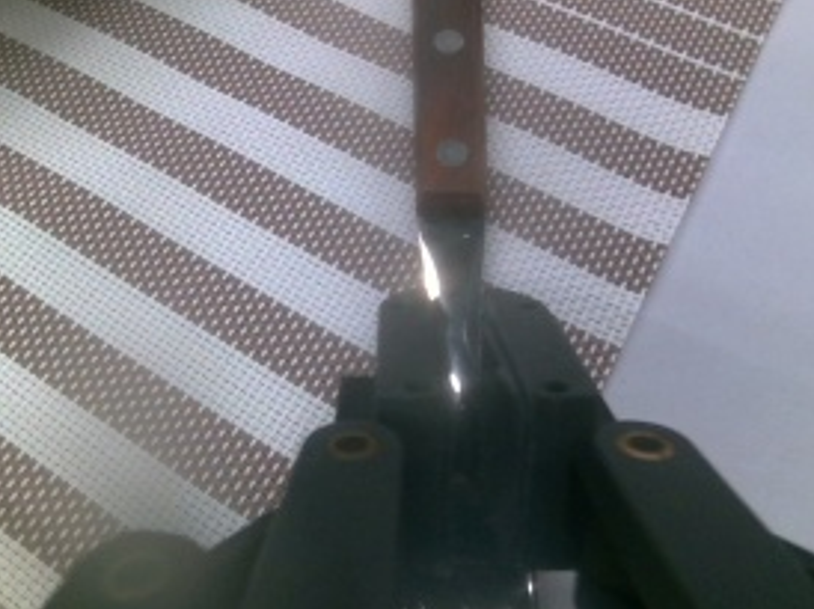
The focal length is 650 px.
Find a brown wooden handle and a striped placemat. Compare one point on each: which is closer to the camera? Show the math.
Brown wooden handle: pixel (450, 152), depth: about 9.9 cm
Striped placemat: pixel (93, 200), depth: about 12.9 cm
Comparison: 9.9 < 12.9
Closer: brown wooden handle
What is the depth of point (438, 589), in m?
0.08
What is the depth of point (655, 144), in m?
0.13
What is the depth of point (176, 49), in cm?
14.3
